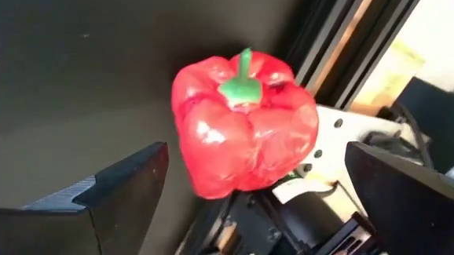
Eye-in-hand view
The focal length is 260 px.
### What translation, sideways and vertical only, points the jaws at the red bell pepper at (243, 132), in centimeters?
About 0.9 cm left and 1.3 cm up.

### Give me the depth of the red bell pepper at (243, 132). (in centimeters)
It's about 10.2 cm away.

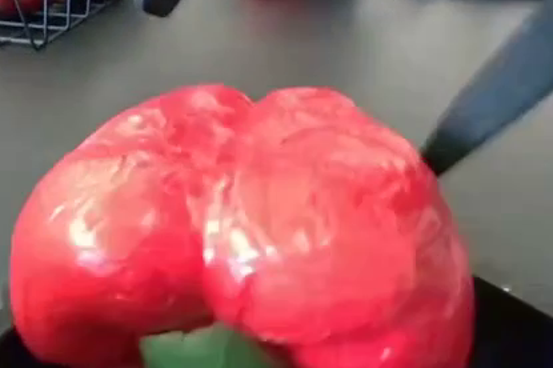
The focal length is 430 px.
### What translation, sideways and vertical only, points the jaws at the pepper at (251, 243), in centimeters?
About 0.7 cm left and 2.7 cm up.

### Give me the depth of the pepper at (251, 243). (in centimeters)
It's about 6.0 cm away.

